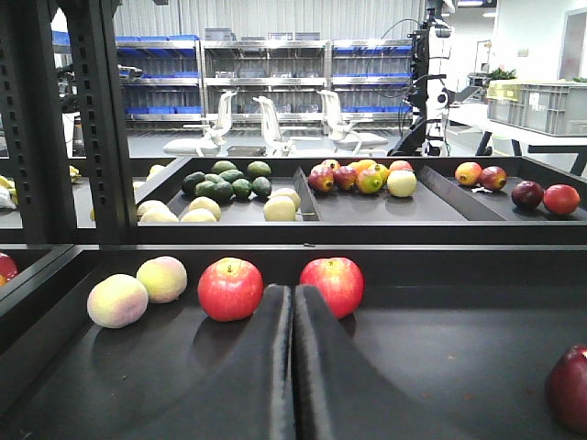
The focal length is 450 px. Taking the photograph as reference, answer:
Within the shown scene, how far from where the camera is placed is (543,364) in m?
0.589

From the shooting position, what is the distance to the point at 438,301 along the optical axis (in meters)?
0.753

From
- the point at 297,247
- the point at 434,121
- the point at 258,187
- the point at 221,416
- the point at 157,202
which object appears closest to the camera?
the point at 221,416

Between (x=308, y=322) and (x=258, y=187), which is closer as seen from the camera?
(x=308, y=322)

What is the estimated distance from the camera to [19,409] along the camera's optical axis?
0.519 m

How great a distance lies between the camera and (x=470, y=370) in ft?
1.889

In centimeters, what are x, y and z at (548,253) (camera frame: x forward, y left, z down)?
(77.8, -43.8, 8.0)

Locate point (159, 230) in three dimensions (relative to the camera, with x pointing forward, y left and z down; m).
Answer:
(0.895, 0.259, 0.048)

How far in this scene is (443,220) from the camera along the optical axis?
1141 millimetres

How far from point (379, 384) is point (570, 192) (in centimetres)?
124.2

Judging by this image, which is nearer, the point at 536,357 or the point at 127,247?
the point at 536,357

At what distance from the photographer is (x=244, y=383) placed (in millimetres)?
73

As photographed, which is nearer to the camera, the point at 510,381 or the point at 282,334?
the point at 282,334

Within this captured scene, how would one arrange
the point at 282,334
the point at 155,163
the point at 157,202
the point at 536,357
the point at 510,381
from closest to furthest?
1. the point at 282,334
2. the point at 510,381
3. the point at 536,357
4. the point at 157,202
5. the point at 155,163

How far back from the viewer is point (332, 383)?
0.241 ft

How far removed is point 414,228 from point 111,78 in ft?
2.018

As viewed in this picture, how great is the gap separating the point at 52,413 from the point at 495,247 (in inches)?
27.46

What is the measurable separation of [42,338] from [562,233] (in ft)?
2.990

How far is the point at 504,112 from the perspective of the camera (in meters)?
2.413

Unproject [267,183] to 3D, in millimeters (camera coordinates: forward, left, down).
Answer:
(1317, 69, -65)

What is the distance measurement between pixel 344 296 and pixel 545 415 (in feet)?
0.913

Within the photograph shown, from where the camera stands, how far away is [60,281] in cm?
72.4

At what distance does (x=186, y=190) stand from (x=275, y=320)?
127.3cm
